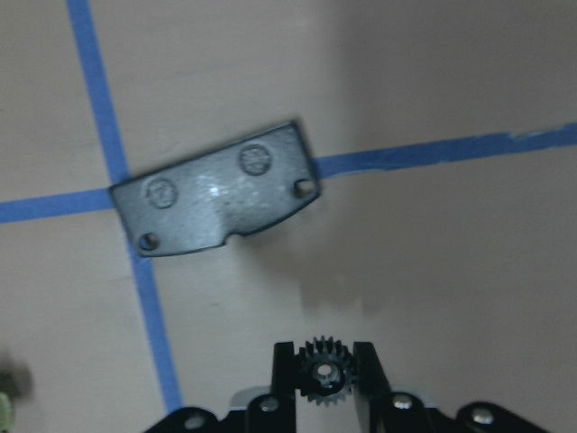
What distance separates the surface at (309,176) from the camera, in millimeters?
182 millimeters.
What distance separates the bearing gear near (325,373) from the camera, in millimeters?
143 millimeters.
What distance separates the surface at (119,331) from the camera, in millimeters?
208 millimeters.
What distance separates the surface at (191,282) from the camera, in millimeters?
202 millimeters.
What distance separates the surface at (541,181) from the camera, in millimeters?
187 millimeters.
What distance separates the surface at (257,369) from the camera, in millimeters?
209 millimeters.
